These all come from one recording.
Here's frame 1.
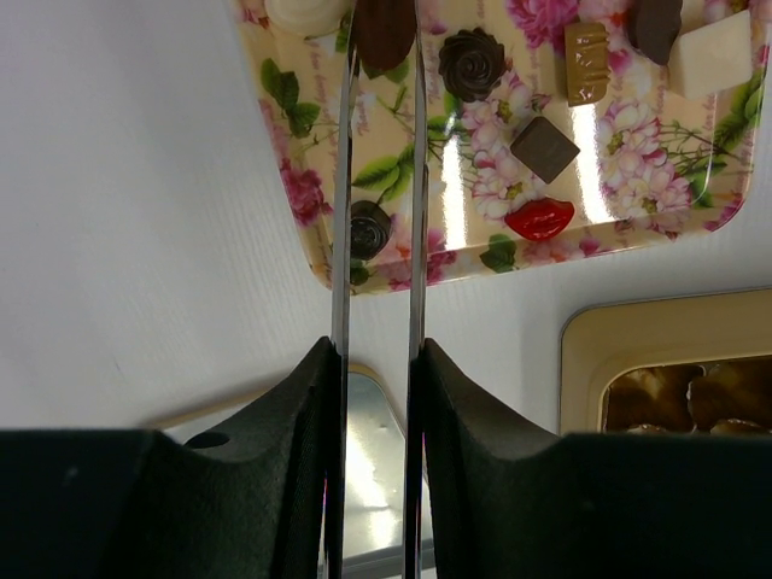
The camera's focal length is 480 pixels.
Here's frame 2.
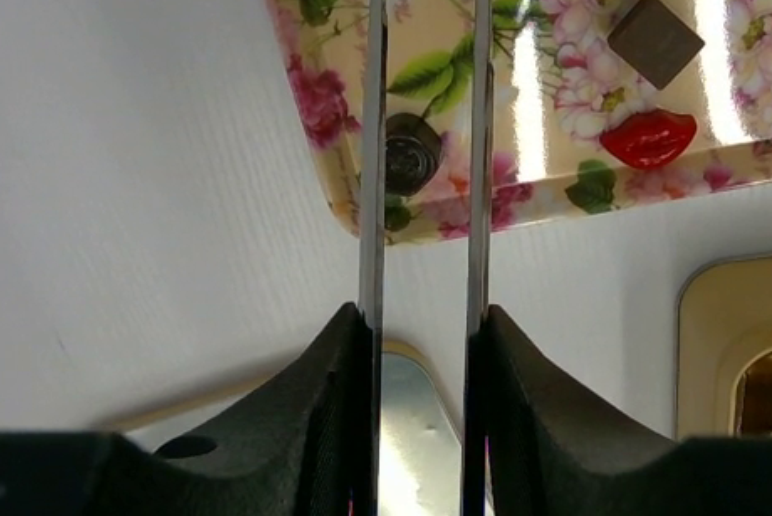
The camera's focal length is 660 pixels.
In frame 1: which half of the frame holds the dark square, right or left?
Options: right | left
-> right
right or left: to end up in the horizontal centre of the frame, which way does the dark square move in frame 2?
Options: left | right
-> left
